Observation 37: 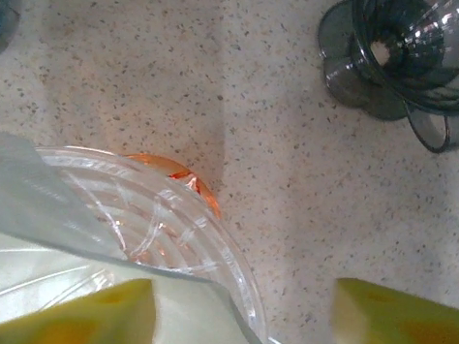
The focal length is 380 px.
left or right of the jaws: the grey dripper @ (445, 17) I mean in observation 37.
right
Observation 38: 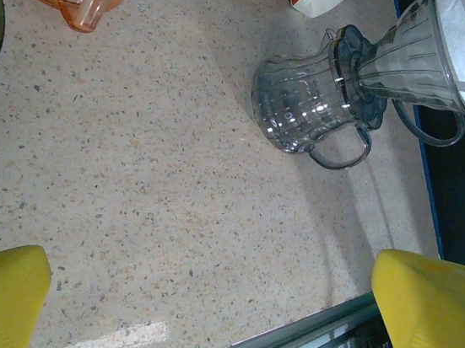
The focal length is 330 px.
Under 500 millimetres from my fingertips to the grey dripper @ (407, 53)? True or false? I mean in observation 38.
true
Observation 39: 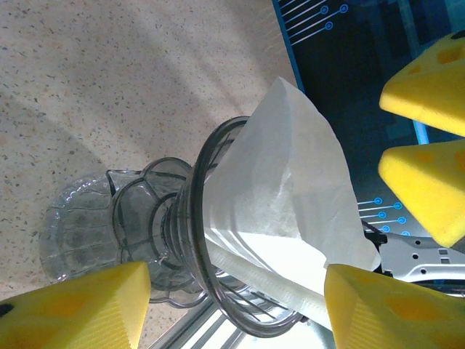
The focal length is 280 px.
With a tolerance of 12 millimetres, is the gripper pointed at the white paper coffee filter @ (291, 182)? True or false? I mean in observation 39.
false
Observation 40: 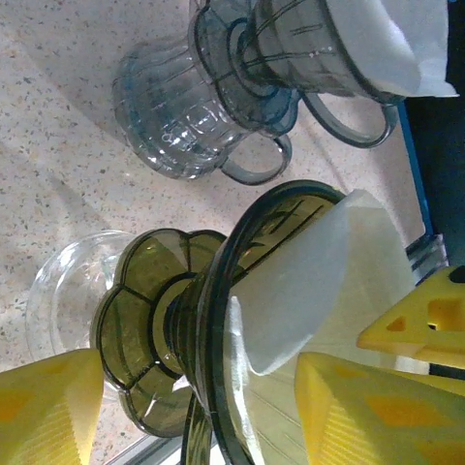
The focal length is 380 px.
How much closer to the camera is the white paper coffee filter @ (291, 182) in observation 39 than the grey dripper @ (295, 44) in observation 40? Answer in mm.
63
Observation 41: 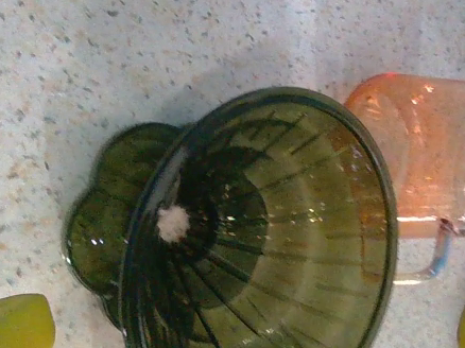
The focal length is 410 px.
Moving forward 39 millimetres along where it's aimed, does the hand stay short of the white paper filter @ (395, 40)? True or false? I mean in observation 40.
true
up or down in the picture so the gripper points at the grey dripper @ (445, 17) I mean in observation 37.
up
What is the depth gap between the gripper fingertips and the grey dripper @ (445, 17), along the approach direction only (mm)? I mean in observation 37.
175
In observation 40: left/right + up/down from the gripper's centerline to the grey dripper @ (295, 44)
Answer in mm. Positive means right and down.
(43, -72)
